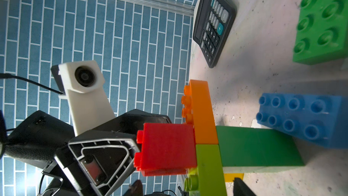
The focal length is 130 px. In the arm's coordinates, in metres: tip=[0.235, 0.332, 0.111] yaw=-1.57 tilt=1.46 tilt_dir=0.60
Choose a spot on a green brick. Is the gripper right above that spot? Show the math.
Green brick: pixel (258, 148)
Going straight down, the gripper lands at: (299, 185)
Gap right in the picture ≈ 0.009 m, ignoring height (the point only appears left of the landing spot because of the viewpoint)
Gap up in the picture ≈ 0.025 m
Picture right, in the arm's axes = (cos(yaw), sin(yaw)) = (cos(-1.57), sin(-1.57)) = (0.001, -1.000)
Picture up, in the arm's axes = (-sin(yaw), cos(yaw)) = (1.000, 0.001)
Move = gap right × picture right + gap up × picture up = 0.009 × (0.001, -1.000) + 0.025 × (1.000, 0.001) = (0.025, -0.009) m
Goal = tip + move = (0.235, 0.332) + (0.025, -0.009) = (0.260, 0.323) m
Distance to move = √(0.025² + (-0.009)²) = 0.027 m
Lined up (within 0.02 m)? 0.027 ≥ 0.02, so no
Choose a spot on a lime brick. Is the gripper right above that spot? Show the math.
Lime brick: pixel (208, 170)
Going straight down, the gripper lands at: (299, 185)
Gap right in the picture ≈ 0.012 m, ignoring height (the point only appears left of the landing spot because of the viewpoint)
Gap up in the picture ≈ 0.008 m
Picture right, in the arm's axes = (cos(yaw), sin(yaw)) = (cos(-1.57), sin(-1.57)) = (0.001, -1.000)
Picture up, in the arm's axes = (-sin(yaw), cos(yaw)) = (1.000, 0.001)
Move = gap right × picture right + gap up × picture up = 0.012 × (0.001, -1.000) + 0.008 × (1.000, 0.001) = (0.008, -0.012) m
Goal = tip + move = (0.235, 0.332) + (0.008, -0.012) = (0.243, 0.320) m
Distance to move = √(0.008² + (-0.012)²) = 0.014 m
Lined up (within 0.02 m)? 0.014 < 0.02, so yes
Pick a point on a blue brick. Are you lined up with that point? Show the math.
Blue brick: pixel (309, 120)
Going straight down, the gripper lands at: (299, 185)
Gap right in the picture ≈ 0.040 m
Gap up in the picture ≈ 0.038 m
Picture right, in the arm's axes = (cos(yaw), sin(yaw)) = (cos(-1.57), sin(-1.57)) = (0.001, -1.000)
Picture up, in the arm's axes = (-sin(yaw), cos(yaw)) = (1.000, 0.001)
Move = gap right × picture right + gap up × picture up = 0.040 × (0.001, -1.000) + 0.038 × (1.000, 0.001) = (0.038, -0.040) m
Goal = tip + move = (0.235, 0.332) + (0.038, -0.040) = (0.273, 0.292) m
Distance to move = √(0.038² + (-0.040)²) = 0.055 m
Lined up (within 0.02 m)? 0.055 ≥ 0.02, so no
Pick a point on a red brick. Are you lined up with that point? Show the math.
Red brick: pixel (166, 148)
Going straight down, the gripper lands at: (299, 185)
Gap right in the picture ≈ 0.009 m, ignoring height (the point only appears left of the landing spot because of the viewpoint)
Gap up in the picture ≈ 0.021 m
Picture right, in the arm's axes = (cos(yaw), sin(yaw)) = (cos(-1.57), sin(-1.57)) = (0.001, -1.000)
Picture up, in the arm's axes = (-sin(yaw), cos(yaw)) = (1.000, 0.001)
Move = gap right × picture right + gap up × picture up = 0.009 × (0.001, -1.000) + 0.021 × (1.000, 0.001) = (0.021, -0.009) m
Goal = tip + move = (0.235, 0.332) + (0.021, -0.009) = (0.256, 0.323) m
Distance to move = √(0.021² + (-0.009)²) = 0.023 m
Lined up (within 0.02 m)? 0.023 ≥ 0.02, so no
